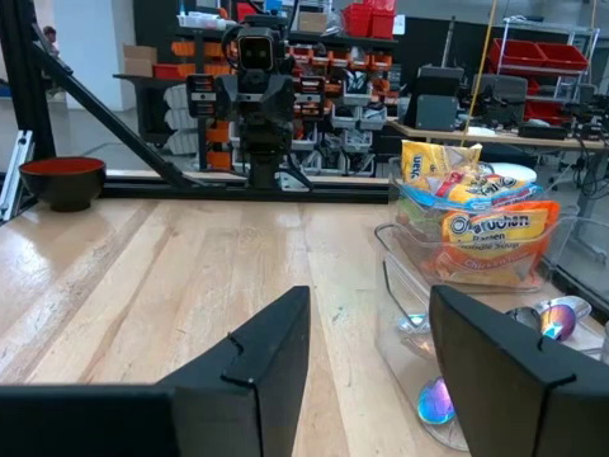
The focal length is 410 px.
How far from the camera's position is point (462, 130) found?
2304mm

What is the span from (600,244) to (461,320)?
133.81 inches

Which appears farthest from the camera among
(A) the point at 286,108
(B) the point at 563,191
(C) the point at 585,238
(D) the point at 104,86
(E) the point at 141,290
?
(D) the point at 104,86

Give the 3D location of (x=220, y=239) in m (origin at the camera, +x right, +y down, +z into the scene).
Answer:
(-0.115, 0.015, 0.574)

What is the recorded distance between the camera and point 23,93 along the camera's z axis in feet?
2.10

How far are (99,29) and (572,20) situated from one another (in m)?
5.15

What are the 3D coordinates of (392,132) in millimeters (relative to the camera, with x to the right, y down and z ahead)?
(546, -590, 2496)

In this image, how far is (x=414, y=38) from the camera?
4594 mm

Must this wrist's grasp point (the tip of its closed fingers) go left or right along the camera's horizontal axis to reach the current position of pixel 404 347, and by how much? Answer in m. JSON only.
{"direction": "right", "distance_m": 0.074}

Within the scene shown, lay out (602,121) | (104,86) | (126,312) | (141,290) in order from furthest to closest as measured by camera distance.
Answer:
(104,86) > (602,121) > (141,290) > (126,312)

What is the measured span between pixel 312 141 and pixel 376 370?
6.810ft

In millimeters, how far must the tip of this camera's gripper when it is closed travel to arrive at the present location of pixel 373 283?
379

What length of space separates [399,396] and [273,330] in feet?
0.90

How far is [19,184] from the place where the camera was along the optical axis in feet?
2.06

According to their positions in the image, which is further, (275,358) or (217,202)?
(217,202)

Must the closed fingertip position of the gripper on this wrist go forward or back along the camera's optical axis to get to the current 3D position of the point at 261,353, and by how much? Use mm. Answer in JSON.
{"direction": "back", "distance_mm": 41}

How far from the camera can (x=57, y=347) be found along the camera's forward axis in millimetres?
354

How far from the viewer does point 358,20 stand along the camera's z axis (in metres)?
2.12

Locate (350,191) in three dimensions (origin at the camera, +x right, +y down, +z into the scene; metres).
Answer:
(0.087, -0.069, 0.759)

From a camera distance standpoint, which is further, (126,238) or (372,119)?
(372,119)

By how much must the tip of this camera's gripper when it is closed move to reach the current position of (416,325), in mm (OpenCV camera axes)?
(90, 73, 274)

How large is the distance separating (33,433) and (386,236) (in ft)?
1.95

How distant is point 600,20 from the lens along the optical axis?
14.190 ft

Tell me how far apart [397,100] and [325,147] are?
0.52 metres

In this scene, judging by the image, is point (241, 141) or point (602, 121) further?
point (602, 121)

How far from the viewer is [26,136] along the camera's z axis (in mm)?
655

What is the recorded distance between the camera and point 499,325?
7.6 cm
